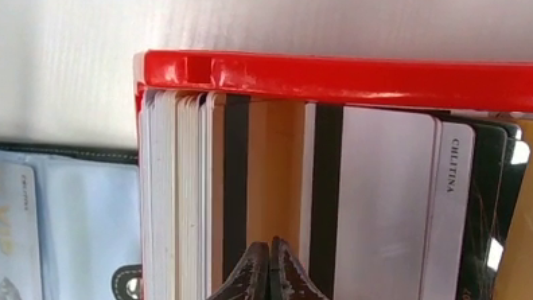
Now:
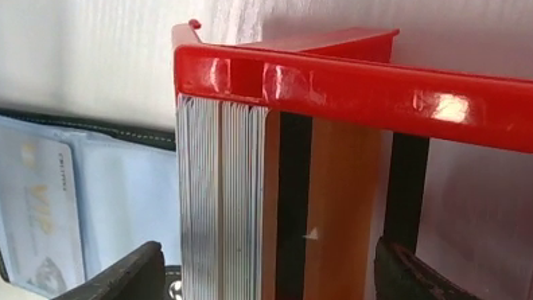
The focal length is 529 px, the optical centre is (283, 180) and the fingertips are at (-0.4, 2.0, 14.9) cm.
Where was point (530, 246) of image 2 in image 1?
[421, 215]
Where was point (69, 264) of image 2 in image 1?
[27, 282]
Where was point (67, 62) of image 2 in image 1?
[32, 96]
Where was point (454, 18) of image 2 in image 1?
[363, 48]
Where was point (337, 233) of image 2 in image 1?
[272, 224]
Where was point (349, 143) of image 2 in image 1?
[279, 143]
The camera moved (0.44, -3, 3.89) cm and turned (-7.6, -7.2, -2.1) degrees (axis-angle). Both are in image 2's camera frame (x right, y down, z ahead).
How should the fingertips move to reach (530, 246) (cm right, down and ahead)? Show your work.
Same point in image 1: (421, 215)
Lens distortion: small
With the camera's turn undone = (421, 215) rotated by (7.6, 7.2, 2.1) degrees = (495, 151)
Parallax in y = 151 - 246 = -95 px
Pixels from centre = 151 - 180 = -29 px
Depth = (focal length * move down - pixels from centre * move ahead) / parallax = (529 * (-3) - (-29) * 3.89) / (-95) = (-1587 - (-112.81)) / (-95) = -1474.19 / (-95) = 15.5 cm
Right of the camera = (x - centre x) * depth / focal length = (530 - 283) * 15.5 / 529 = 7.2 cm
Down from the camera = (y - centre y) * depth / focal length = (246 - 180) * 15.5 / 529 = 1.9 cm
From the fingertips = (right, down, depth) - fingertips = (7.2, 1.9, 15.5) - (-0.4, 2.0, 14.9) = (7.6, -0.1, 0.6) cm
Between the fingers? no
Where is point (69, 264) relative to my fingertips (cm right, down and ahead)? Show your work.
Same point in image 1: (27, 282)
Lens distortion: small
With the camera's turn undone = (27, 282) rotated by (7.6, 7.2, 2.1) degrees = (106, 200)
Parallax in y = 200 - 264 = -64 px
Pixels from centre = 200 - 180 = 20 px
Depth = (focal length * move down - pixels from centre * move ahead) / parallax = (529 * (-3) - 20 * 3.89) / (-64) = (-1587 - 77.8) / (-64) = -1664.8 / (-64) = 26.0 cm
Right of the camera ~ -10.7 cm
Down from the camera ~ 4.2 cm
From the fingertips = (right, down, depth) - fingertips = (-10.7, 4.2, 26.0) - (-0.4, 2.0, 14.9) = (-10.3, 2.2, 11.1) cm
Between the fingers? no
